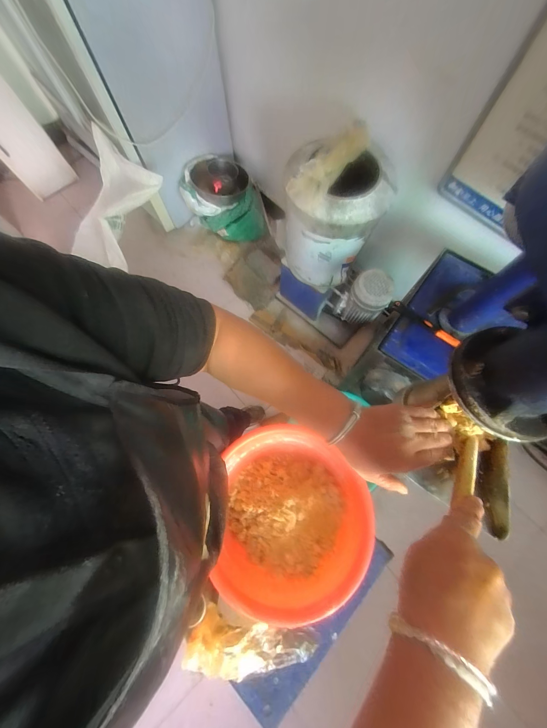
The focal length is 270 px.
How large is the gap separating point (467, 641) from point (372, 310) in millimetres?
1127

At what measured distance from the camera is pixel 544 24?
0.531 metres

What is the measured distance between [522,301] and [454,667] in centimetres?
32.4

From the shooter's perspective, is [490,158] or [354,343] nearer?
[490,158]

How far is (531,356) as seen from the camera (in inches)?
11.22

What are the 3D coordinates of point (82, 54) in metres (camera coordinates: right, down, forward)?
(-0.763, -1.234, 1.066)

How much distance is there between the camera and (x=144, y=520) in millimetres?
191

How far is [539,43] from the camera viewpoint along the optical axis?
55.2cm

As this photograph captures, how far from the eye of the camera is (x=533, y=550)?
3.742ft

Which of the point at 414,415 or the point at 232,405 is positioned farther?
the point at 232,405

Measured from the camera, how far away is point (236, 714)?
106.8 centimetres

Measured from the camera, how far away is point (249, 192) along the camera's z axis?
5.020ft

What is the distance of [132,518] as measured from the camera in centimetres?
18.4

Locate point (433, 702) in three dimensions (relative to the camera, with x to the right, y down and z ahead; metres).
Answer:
(0.103, 0.219, 0.173)

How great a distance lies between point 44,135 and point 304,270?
222.9cm

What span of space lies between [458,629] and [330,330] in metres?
1.412

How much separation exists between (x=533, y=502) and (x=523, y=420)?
1.354m

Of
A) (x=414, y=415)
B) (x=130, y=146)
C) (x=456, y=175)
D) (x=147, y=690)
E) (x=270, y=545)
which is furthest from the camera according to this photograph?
(x=130, y=146)

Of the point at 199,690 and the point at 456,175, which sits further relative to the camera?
the point at 199,690

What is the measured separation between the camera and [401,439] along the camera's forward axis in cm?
30.8

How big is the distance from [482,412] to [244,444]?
22.61 inches

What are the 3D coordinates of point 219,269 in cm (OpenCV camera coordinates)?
(-35.6, -62.0, 174.6)

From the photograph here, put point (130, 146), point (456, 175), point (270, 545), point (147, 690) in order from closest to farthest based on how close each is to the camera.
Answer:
point (147, 690)
point (270, 545)
point (456, 175)
point (130, 146)
